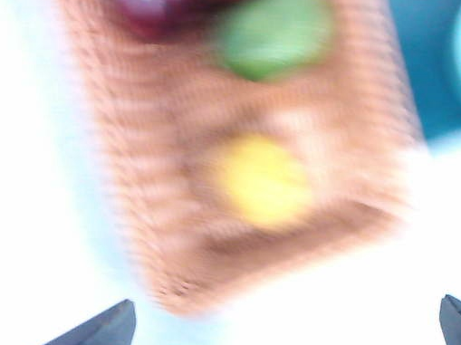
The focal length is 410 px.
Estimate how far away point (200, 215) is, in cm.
33.0
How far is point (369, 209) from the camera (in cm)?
29.3
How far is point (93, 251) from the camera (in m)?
0.34
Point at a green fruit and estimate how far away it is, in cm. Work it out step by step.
Pixel: (275, 33)
Edge pixels: (219, 55), (330, 11)
Size in the image = sqrt((330 - 219)^2 + (55 - 11)^2) = 119 px
True size ≈ 8.4 cm
Depth = focal length * true size / size in the image = 410 * 8.4 / 119 = 28.9 cm
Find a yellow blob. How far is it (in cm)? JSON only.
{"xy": [261, 195], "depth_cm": 29.0}
